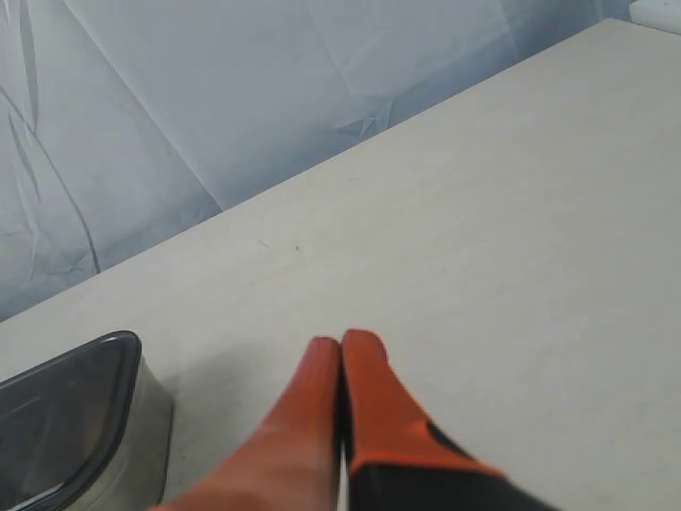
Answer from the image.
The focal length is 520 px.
Looking at the lidded box at [132, 426] and the surface at [678, 47], the one further back is the surface at [678, 47].
The z-distance from the camera to the surface at [645, 37] is 57 centimetres.
The surface at [585, 300] lies at roughly 34 centimetres from the camera.
Along the camera's viewing axis, the surface at [26, 25] is 64 centimetres out.
The range from the camera to the surface at [36, 89] is 68 centimetres.
The z-distance from the camera to the surface at [193, 170] is 77 centimetres.
